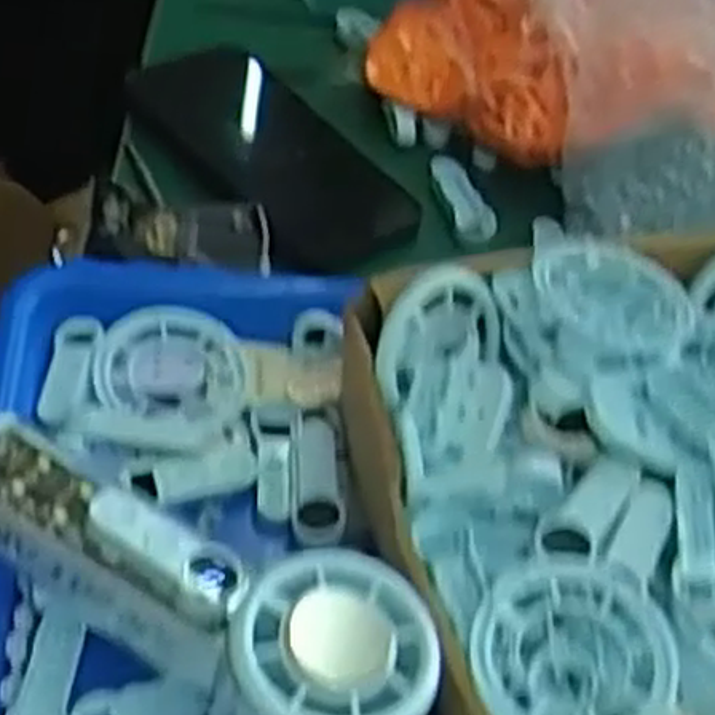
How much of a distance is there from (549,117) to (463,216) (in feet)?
0.198

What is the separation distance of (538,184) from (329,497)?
0.726ft

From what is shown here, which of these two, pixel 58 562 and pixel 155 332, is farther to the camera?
pixel 155 332

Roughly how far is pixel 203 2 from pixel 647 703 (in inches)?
18.64

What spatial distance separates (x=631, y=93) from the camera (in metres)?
0.546

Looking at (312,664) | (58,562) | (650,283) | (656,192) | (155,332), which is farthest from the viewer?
(656,192)

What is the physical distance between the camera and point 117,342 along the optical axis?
17.87 inches

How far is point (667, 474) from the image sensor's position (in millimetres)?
373

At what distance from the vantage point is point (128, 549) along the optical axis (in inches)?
13.42

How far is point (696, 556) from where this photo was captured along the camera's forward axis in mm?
358

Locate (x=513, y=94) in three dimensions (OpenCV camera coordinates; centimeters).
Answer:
(7.3, -12.2, 55.2)

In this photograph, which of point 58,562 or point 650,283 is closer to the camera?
point 58,562

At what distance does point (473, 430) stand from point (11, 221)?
50.0 centimetres

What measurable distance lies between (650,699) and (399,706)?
7.0 cm

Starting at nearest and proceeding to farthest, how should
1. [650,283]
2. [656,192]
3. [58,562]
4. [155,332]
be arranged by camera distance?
[58,562] < [650,283] < [155,332] < [656,192]

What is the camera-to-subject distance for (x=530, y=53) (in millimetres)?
554

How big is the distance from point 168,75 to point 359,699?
34.6cm

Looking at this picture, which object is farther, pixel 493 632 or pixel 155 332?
pixel 155 332

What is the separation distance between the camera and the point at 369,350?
39.3cm

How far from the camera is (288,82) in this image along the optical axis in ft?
1.944

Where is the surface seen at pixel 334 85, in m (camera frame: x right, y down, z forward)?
(-0.011, -0.132, 0.578)

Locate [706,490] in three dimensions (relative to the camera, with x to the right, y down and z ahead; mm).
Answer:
(108, 41, 366)

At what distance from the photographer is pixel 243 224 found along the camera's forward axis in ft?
1.614
